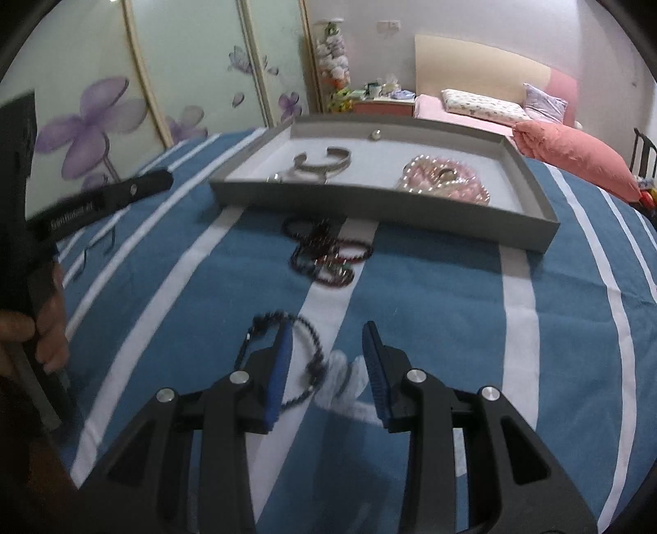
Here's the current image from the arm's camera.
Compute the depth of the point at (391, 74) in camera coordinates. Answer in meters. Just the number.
1.574
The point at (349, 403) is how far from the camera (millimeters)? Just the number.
115
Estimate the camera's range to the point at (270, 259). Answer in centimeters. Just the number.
18.7
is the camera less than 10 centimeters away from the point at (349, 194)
No.
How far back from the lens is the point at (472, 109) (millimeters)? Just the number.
1204
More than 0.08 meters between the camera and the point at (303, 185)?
Yes.
